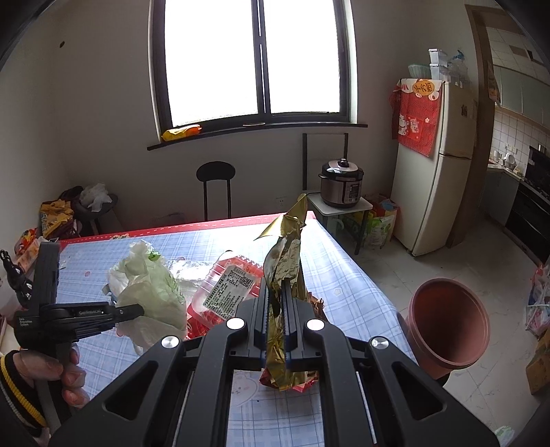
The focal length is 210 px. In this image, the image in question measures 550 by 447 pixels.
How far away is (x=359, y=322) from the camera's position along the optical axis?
32.2 cm

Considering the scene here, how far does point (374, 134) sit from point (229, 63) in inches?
48.23

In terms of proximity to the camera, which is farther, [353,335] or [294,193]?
[294,193]

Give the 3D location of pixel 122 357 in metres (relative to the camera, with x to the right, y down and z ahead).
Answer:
(-0.294, 0.250, 0.273)

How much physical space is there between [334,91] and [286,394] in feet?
5.94

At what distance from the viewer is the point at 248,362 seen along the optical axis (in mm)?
61

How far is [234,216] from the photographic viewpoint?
61.30 inches

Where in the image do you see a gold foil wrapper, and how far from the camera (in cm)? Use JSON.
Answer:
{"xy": [285, 261], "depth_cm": 11.8}

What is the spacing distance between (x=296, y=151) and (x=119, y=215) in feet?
4.58

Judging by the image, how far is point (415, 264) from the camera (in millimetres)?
1384

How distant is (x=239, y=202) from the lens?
1.51m

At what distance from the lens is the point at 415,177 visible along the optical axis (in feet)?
4.24

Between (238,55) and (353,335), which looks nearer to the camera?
(353,335)

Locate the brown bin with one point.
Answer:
(447, 330)

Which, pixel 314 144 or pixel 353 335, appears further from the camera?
pixel 314 144

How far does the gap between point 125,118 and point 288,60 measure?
1.18 meters

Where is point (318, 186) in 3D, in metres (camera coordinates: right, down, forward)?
(0.344, -0.331, 1.588)

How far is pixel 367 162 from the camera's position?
1.57 meters

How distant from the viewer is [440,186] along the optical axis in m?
1.09
